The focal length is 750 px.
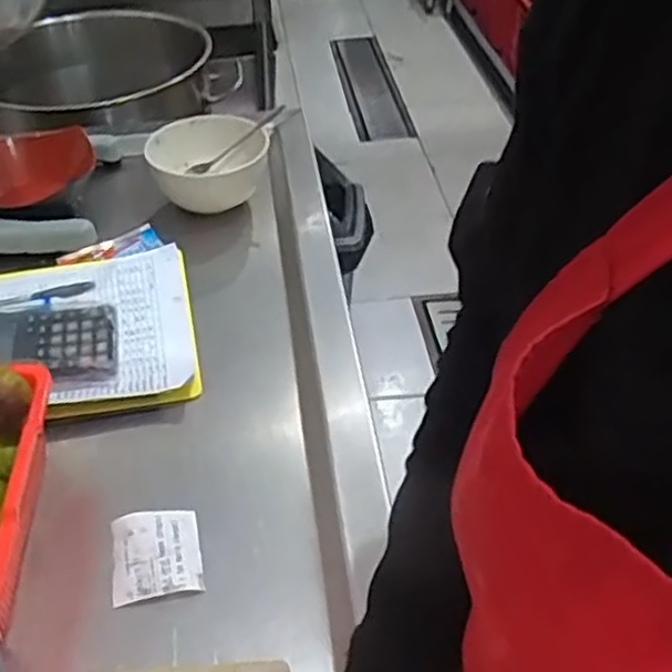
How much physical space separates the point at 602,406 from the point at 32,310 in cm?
63.9

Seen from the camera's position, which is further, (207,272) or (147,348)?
(207,272)

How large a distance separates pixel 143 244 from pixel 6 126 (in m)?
0.450

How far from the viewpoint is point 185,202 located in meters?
0.876

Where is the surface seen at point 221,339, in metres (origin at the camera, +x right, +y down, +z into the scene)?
(-0.116, 0.006, 0.752)

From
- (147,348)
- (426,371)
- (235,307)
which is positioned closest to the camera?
(147,348)

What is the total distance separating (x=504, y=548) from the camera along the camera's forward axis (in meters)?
0.214

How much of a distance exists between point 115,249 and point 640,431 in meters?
0.723

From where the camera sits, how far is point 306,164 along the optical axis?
41.40 inches

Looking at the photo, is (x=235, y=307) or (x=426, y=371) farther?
(x=426, y=371)

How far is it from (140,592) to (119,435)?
0.559ft

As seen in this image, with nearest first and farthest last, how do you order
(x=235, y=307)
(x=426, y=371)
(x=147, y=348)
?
(x=147, y=348) → (x=235, y=307) → (x=426, y=371)

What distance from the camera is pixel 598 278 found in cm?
24.2

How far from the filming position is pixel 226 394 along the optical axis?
2.273 ft

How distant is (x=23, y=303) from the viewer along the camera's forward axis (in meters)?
0.749

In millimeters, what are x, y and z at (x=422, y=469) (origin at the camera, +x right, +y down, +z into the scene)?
(50, 80, 441)

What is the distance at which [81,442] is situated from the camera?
25.16 inches

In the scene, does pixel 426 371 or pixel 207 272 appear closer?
pixel 207 272

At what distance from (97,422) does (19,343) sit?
0.117 metres

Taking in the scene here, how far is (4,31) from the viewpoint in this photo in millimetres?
780

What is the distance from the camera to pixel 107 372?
0.674m

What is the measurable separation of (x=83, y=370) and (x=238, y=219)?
0.294 m

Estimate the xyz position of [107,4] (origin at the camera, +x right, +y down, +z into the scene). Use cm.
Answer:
(-41.1, -57.6, 139.8)
